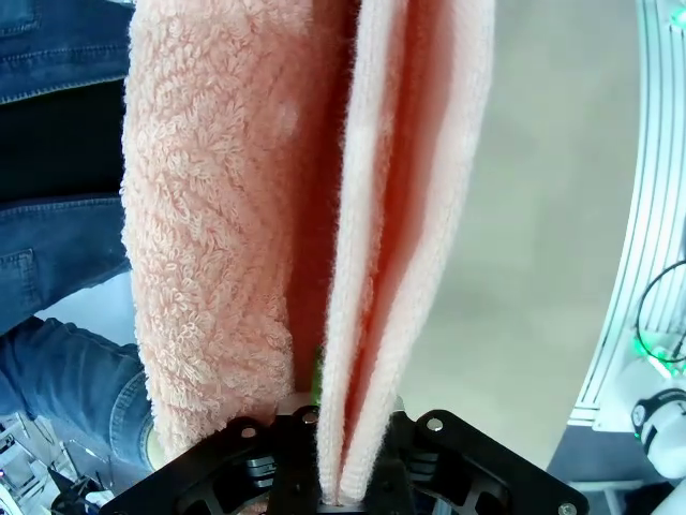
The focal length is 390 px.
### Checking: how far is the point at (639, 79) from my camera right now? Answer in m. No need to be exact.
0.38 m

### how far the point at (512, 14) from the point at (639, 79)
Answer in m. No need to be exact.
0.20 m

### Any idea how far the point at (113, 480) is from the point at (104, 475)? Answer in m. No need to be exact.
0.10 m

### Identify the one closer to the camera: the point at (104, 475) or the point at (597, 417).
the point at (597, 417)

